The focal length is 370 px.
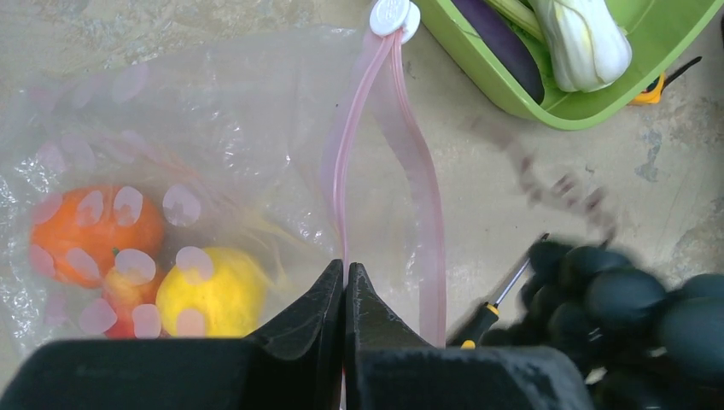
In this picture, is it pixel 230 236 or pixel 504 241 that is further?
pixel 504 241

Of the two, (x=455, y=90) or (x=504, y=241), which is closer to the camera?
(x=455, y=90)

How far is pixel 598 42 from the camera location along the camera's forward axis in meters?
0.301

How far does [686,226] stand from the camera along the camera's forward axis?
0.433 metres

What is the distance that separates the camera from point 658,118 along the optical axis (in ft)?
1.351

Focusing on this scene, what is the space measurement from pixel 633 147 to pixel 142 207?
0.489m

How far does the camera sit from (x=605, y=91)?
0.326m

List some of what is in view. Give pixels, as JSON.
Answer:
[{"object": "clear crinkly plastic bag", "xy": [213, 110]}]

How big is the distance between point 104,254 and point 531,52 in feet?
1.323

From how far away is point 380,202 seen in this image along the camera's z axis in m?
0.354

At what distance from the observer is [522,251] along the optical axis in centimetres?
39.1

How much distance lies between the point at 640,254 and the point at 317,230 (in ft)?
1.232

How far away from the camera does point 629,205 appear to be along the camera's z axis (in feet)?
1.358

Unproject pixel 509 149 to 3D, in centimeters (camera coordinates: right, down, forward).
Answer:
(14.6, -5.9, 37.8)

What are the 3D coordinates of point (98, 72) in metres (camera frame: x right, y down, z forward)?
(-0.218, -0.109, 0.297)

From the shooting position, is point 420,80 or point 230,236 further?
point 420,80

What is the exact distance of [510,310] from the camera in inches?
15.42

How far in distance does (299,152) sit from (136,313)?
0.175 meters
